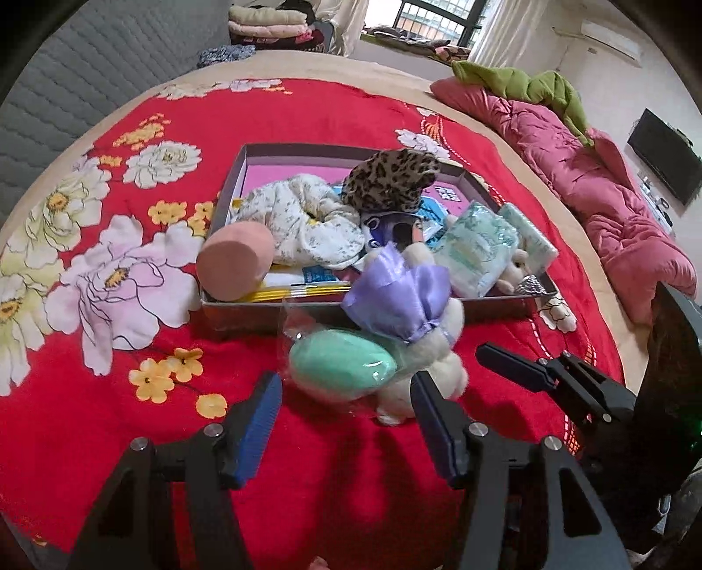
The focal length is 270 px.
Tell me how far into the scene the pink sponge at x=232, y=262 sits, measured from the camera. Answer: 13.0 cm
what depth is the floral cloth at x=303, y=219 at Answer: 17.1 cm
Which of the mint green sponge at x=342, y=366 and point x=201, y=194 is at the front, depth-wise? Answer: The mint green sponge at x=342, y=366
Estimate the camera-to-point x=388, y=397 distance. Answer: 15.0 cm
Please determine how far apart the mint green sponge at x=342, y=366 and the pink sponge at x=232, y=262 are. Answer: 7.8 cm
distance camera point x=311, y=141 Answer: 32.7 cm
